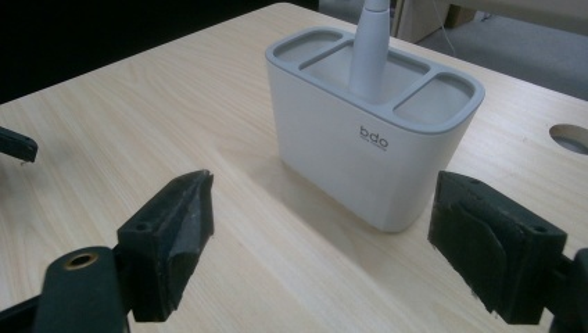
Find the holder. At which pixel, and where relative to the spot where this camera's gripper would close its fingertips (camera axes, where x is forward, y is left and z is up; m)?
(368, 151), offset (0.083, -0.039, 0.016)

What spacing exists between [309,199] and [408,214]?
86 millimetres

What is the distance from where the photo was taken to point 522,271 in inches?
2.54

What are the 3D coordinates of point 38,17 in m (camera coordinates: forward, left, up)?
(0.577, 0.491, 0.287)

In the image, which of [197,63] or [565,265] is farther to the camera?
[197,63]

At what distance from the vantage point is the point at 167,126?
35.2 cm

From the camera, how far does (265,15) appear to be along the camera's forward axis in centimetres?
56.6

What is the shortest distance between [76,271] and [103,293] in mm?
11

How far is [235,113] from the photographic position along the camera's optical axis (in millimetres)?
365

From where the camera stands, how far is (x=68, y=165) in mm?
314

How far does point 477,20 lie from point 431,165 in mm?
2375

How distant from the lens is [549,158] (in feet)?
0.978

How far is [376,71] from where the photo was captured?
0.203 metres

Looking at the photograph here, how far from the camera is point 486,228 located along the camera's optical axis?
7.4 cm

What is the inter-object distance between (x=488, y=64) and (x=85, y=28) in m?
1.838

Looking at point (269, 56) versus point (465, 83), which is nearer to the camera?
point (465, 83)

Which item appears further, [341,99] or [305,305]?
[305,305]

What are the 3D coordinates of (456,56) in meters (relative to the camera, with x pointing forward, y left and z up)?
(1.712, -0.934, 0.629)
